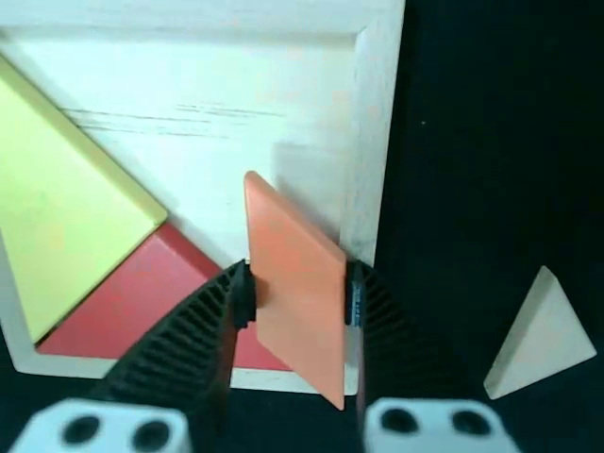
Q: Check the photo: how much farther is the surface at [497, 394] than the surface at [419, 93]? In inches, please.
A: about 1.2 in
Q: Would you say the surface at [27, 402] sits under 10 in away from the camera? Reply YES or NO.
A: YES
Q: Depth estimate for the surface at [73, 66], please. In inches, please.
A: about 4.3 in
